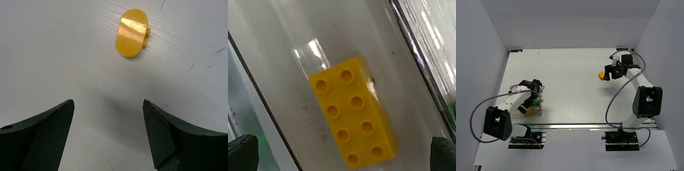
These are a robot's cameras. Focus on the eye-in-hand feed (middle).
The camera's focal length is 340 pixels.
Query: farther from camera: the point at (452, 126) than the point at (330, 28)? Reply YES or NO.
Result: NO
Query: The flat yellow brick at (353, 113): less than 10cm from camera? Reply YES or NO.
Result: NO
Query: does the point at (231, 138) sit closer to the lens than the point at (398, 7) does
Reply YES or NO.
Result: NO
